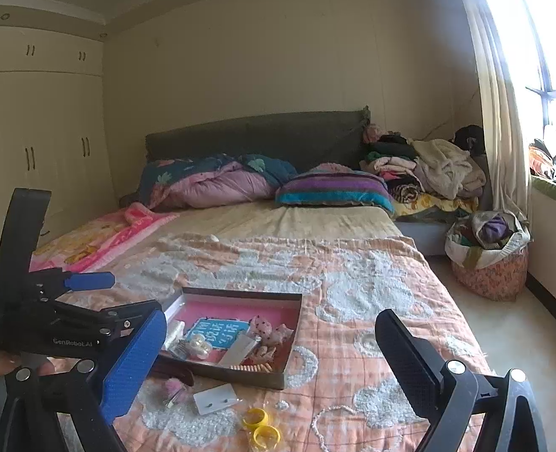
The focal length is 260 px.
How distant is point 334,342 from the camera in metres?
0.43

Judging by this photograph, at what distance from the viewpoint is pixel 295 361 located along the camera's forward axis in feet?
1.30

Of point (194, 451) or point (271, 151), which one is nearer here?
point (194, 451)

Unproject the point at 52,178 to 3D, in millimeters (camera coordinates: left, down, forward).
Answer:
(2218, -511, 1792)

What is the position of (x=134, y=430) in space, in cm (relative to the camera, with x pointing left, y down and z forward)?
(21.6, 30.6, 25.1)

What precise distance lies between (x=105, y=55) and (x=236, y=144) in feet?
7.59

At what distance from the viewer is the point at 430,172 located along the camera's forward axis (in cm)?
152.3

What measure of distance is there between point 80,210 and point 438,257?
10.990ft

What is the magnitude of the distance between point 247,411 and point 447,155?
190.1 centimetres

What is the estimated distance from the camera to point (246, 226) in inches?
44.83

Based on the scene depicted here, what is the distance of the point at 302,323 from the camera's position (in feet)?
1.62

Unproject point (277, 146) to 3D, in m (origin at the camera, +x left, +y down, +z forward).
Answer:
(0.001, -0.690, 2.183)

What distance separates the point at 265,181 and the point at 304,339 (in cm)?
119.0

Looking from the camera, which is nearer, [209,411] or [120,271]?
[209,411]

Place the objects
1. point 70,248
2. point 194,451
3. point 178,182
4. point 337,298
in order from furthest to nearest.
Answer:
1. point 178,182
2. point 70,248
3. point 337,298
4. point 194,451

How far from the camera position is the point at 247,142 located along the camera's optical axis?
87.65 inches

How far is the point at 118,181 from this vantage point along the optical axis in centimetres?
266.7

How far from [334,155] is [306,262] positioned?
1.55m

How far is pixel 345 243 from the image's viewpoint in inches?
33.50

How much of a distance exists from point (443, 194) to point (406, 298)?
1.32 meters

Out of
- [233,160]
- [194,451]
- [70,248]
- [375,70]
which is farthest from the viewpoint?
[375,70]

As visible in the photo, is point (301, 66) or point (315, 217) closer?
point (315, 217)

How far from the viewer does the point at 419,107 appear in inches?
77.43
